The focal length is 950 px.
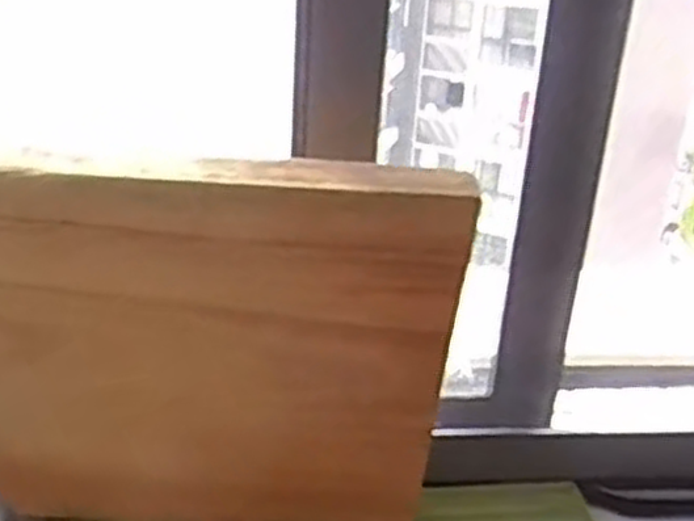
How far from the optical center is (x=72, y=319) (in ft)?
2.06

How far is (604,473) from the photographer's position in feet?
2.76

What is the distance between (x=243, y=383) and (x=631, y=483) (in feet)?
1.20

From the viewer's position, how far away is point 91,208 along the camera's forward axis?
1.850 ft

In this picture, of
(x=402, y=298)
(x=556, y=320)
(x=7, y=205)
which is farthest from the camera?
(x=556, y=320)

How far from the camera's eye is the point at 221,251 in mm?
596

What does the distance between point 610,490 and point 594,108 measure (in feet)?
1.11

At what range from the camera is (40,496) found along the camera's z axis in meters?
0.72

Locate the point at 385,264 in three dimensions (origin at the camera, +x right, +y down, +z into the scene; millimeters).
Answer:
(23, 2, 605)

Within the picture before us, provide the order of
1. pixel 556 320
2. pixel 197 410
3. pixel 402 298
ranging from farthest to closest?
1. pixel 556 320
2. pixel 197 410
3. pixel 402 298

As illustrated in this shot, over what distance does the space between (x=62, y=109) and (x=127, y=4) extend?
0.310ft

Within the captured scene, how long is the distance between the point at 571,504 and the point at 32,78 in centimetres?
55.1

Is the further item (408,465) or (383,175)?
(408,465)

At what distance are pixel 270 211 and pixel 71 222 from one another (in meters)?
0.12

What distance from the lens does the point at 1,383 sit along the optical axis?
25.75 inches

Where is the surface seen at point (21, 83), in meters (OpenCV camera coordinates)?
(-0.240, -0.131, 0.681)

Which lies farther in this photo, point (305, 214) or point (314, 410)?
point (314, 410)

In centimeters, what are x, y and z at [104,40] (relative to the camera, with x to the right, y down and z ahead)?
(-17.8, -16.2, 67.9)

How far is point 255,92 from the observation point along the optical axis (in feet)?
2.27

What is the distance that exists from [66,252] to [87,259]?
1.4 cm

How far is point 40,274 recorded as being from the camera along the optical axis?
59.7 centimetres

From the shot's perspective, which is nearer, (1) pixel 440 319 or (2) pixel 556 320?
(1) pixel 440 319

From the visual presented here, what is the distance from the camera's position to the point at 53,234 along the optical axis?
578 mm
